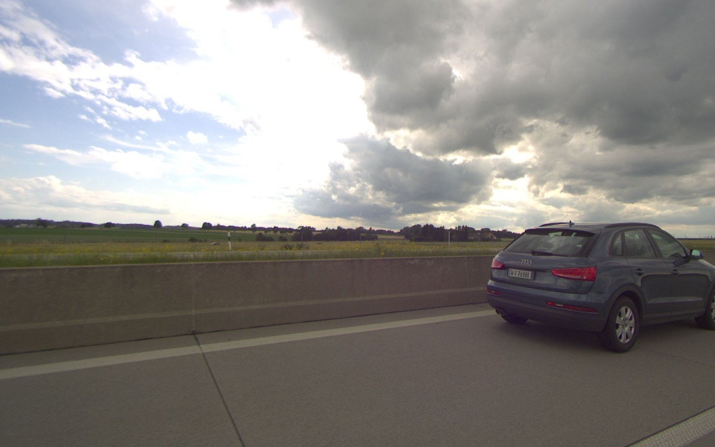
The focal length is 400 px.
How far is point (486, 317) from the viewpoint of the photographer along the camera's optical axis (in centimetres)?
376

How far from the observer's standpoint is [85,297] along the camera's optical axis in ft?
16.3

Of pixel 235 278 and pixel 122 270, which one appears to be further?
pixel 235 278

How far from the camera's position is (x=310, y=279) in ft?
20.9

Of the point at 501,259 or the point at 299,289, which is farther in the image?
the point at 299,289

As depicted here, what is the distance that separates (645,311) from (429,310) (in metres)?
3.61

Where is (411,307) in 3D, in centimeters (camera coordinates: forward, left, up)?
(356, -49, -72)

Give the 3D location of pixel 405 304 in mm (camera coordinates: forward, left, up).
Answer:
(3606, -436, -703)

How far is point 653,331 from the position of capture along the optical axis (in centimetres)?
566

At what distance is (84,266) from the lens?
501cm

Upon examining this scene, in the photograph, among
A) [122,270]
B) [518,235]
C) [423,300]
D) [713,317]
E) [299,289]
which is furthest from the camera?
[713,317]

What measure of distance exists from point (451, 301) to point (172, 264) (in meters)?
3.86

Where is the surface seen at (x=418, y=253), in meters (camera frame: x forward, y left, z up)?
(3.86, -0.60, -0.28)

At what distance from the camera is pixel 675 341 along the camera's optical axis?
5.18 meters

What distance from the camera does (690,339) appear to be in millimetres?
5264

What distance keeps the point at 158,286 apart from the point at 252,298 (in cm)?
123

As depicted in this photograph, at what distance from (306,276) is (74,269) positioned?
294 cm

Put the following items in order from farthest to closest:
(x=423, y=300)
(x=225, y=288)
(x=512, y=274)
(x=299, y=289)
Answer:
(x=299, y=289) > (x=225, y=288) > (x=512, y=274) > (x=423, y=300)

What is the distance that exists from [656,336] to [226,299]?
5990 mm

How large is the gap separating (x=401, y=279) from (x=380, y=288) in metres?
0.29

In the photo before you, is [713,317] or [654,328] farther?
[713,317]

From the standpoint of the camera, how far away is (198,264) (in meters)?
5.61

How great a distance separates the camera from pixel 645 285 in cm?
504
